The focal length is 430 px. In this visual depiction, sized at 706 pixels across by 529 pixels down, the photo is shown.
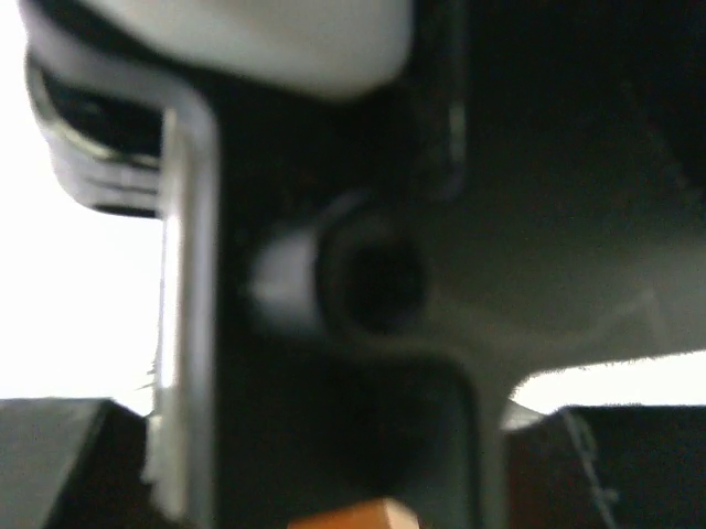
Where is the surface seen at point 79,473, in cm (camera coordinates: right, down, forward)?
(-2.3, 1.7, 3.6)

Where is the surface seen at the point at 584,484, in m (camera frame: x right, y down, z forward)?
(0.021, 0.020, 0.039)

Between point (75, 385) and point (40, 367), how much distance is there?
7.4 cm

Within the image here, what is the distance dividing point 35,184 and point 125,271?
0.18m

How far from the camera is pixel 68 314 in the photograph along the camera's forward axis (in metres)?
0.56

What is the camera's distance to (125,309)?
628 mm

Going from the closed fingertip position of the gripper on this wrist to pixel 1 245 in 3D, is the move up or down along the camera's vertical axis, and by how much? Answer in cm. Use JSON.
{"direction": "up", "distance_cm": 4.4}

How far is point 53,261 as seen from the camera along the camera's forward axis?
50.3 centimetres

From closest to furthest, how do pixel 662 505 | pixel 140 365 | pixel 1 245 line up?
pixel 662 505 < pixel 1 245 < pixel 140 365

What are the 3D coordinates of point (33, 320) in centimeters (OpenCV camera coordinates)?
(-39.6, 6.4, 52.5)

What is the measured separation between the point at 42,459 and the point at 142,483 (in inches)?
0.68

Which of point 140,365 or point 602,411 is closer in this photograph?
point 602,411

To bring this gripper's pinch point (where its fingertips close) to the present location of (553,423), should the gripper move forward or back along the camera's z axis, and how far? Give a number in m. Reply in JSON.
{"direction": "back", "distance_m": 0.108}

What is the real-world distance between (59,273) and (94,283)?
5.1cm

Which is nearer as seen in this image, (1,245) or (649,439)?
(649,439)

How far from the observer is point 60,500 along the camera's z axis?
0.03 m

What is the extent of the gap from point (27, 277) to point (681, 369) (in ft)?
2.15

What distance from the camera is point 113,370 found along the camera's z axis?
26.55 inches

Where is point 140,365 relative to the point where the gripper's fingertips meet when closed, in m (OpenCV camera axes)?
(-0.359, 0.144, 0.573)

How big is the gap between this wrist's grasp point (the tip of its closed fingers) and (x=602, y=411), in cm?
11.5

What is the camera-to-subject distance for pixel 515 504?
0.05m

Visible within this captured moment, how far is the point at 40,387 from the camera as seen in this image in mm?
585

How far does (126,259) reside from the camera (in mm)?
580

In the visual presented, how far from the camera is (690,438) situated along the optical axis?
0.03 m

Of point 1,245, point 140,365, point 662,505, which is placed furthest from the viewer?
point 140,365

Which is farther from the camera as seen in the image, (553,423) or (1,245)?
(1,245)
